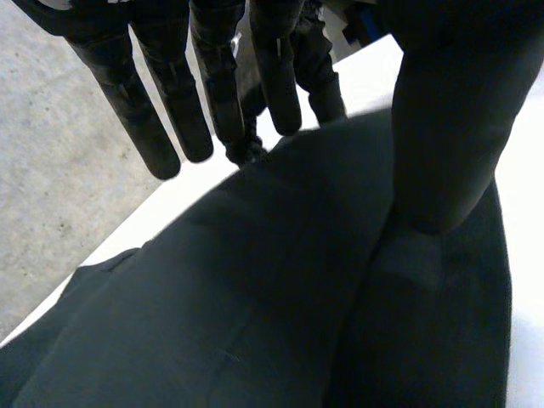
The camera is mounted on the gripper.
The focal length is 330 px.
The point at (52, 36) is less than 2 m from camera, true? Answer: yes
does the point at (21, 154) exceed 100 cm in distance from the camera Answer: no
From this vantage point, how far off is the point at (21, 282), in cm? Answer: 58.6 cm
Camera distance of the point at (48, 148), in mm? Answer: 649 mm
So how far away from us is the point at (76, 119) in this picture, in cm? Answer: 69.4 cm
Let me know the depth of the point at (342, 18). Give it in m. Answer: 1.624 m
